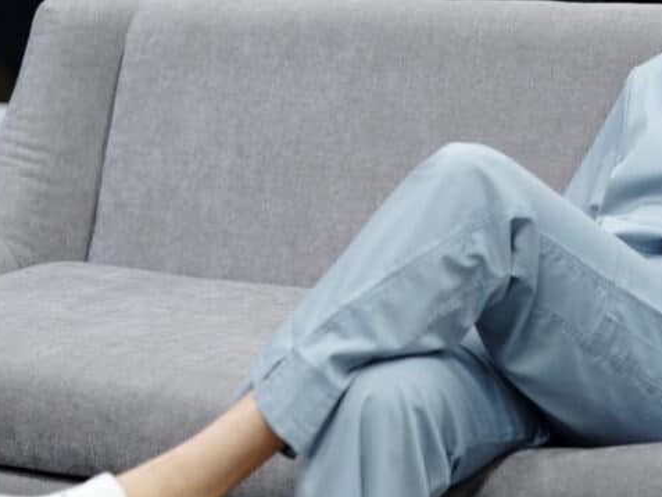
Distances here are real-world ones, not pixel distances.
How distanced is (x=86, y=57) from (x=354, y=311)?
1.16m

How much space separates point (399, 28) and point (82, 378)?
0.74 metres

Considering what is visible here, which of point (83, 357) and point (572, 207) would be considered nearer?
point (572, 207)

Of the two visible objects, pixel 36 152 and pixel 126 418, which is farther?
pixel 36 152

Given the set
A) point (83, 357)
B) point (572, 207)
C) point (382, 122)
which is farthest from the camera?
point (382, 122)

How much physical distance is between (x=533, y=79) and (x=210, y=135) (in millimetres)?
522

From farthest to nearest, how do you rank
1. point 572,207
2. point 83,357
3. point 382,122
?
point 382,122 > point 83,357 > point 572,207

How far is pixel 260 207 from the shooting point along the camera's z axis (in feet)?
8.26

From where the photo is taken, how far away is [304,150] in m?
2.49

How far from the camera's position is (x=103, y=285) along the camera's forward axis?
8.09 ft

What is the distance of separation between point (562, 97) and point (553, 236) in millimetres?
641

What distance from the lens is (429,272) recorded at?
1662 mm

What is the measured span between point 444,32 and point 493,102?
0.44 ft

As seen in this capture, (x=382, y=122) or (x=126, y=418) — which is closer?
(x=126, y=418)

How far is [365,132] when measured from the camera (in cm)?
245

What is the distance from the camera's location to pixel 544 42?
2.33 m

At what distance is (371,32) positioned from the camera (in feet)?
8.13

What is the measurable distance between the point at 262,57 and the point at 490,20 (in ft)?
1.22

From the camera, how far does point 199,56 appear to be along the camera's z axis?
2621mm

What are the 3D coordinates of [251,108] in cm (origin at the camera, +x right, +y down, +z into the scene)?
(-12, -21, 255)

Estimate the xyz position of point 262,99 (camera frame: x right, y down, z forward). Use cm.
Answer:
(-10, -22, 255)

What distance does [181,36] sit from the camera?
265 cm

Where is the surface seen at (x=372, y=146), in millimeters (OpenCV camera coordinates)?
(59, -144, 2444)
